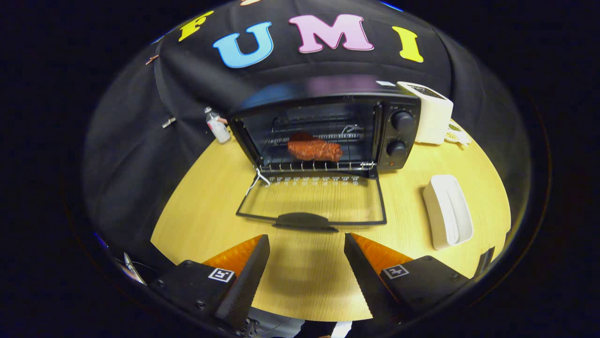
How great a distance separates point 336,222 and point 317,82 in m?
0.308

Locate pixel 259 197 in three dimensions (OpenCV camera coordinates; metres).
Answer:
(-0.100, 0.057, 0.333)

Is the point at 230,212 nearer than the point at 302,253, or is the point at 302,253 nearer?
the point at 302,253

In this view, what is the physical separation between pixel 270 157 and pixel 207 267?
1.070 feet

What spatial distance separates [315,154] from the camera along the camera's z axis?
27.5 centimetres

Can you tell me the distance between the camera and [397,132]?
0.697ft

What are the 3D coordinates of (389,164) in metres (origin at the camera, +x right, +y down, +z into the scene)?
(0.169, -0.024, 0.271)

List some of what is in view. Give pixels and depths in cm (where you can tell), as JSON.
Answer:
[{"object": "toaster oven", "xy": [328, 131]}, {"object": "table", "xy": [211, 206], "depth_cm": 34.6}]

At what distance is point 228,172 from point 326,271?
396 mm

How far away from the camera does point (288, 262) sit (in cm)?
21.7

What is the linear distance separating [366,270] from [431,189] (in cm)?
22.1

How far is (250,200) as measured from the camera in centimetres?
33.3

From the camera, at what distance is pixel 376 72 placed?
0.512m

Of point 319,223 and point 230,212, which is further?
point 230,212

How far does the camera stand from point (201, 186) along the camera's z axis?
0.420 metres

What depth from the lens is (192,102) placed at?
2.032ft

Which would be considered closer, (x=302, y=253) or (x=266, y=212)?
(x=302, y=253)

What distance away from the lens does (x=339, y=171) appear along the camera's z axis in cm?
29.3
